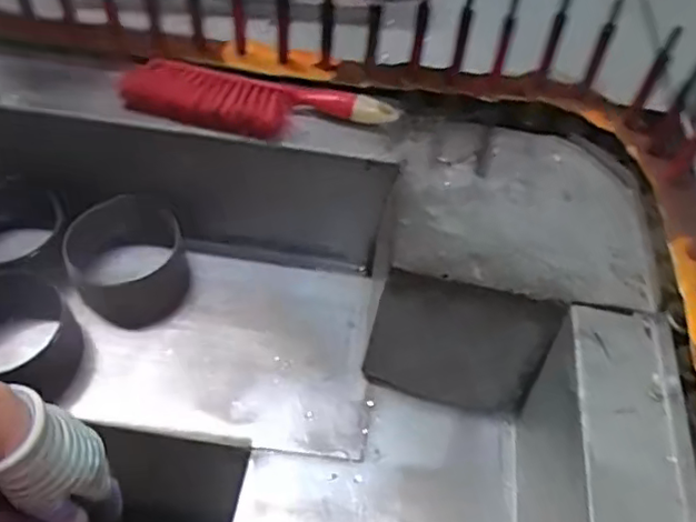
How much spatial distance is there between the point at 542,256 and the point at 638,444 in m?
0.203

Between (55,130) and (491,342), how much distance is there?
56.5cm

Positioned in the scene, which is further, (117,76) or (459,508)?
(117,76)

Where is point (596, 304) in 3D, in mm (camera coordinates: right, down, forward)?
(242, 43, 646)

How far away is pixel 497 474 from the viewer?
705mm

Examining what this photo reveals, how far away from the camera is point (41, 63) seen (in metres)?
0.802

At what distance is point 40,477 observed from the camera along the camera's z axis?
0.485 m

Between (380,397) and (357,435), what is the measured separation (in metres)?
0.055

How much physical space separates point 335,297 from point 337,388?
129 millimetres

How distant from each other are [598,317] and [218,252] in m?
0.497

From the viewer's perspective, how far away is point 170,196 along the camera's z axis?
0.852 m

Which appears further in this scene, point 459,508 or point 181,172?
point 181,172

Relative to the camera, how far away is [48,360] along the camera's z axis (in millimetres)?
801

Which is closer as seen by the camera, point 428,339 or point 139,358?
point 428,339

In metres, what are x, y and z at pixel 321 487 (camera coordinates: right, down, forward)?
(-0.028, 0.239, 0.699)

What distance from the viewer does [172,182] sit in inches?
32.90

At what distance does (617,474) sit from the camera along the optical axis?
53.6 centimetres

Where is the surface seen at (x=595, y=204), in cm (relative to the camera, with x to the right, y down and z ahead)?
(26.9, -6.1, 72.0)

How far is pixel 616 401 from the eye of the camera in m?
0.577

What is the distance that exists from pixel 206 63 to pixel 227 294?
0.292 metres

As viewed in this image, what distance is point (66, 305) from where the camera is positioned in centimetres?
79.4
